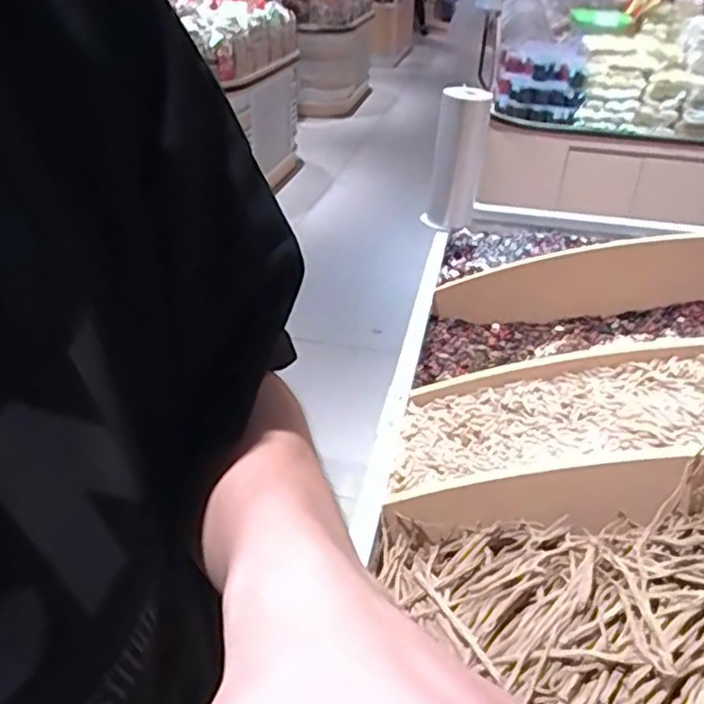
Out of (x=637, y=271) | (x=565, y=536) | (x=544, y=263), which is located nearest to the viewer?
(x=565, y=536)

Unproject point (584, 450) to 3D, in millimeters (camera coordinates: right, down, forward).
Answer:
(239, 102, 692)

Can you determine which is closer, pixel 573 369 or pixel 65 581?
pixel 65 581

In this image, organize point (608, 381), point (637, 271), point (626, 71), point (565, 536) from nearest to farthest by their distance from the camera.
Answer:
point (565, 536) < point (608, 381) < point (637, 271) < point (626, 71)

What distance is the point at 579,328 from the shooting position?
3.502 feet

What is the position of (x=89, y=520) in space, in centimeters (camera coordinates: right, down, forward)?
(-8.3, 5.4, 21.2)

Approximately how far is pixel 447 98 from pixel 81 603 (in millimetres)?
1224

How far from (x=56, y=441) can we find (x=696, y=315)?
3.364 ft

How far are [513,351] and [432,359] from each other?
13.5 centimetres

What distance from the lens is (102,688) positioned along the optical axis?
0.214 m

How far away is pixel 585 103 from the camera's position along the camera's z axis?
98.79 inches

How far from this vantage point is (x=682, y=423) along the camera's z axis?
2.254 ft

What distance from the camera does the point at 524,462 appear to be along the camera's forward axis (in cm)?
72.4

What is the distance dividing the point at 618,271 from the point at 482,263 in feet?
1.009

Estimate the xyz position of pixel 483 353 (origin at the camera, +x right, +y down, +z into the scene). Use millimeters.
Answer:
(215, 2, 1097)

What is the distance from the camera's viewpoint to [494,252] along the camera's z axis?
139.3cm

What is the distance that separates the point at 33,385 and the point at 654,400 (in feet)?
2.220

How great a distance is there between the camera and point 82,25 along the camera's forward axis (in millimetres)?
210

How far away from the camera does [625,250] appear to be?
1.029 meters

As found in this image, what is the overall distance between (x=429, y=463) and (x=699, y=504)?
27.9 centimetres

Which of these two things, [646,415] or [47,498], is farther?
[646,415]

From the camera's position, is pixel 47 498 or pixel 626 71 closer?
pixel 47 498

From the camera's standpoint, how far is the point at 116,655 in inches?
8.64
